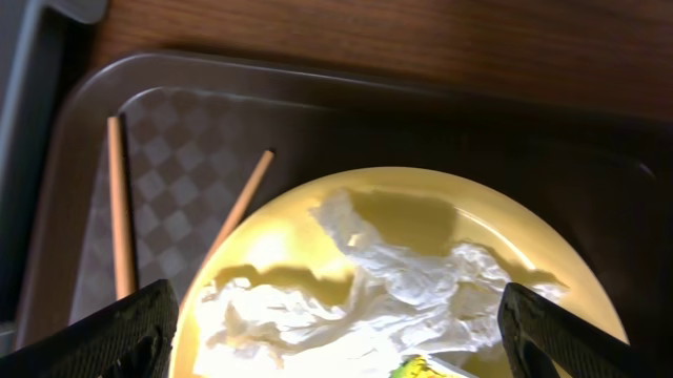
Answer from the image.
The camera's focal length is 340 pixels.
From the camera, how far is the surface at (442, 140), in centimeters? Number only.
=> 16.1
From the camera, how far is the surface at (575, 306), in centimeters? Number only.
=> 13.9
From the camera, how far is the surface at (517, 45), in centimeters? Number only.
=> 16.1
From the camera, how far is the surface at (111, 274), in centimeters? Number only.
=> 17.0
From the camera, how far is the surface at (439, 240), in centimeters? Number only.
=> 15.5
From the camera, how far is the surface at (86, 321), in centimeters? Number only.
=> 7.1
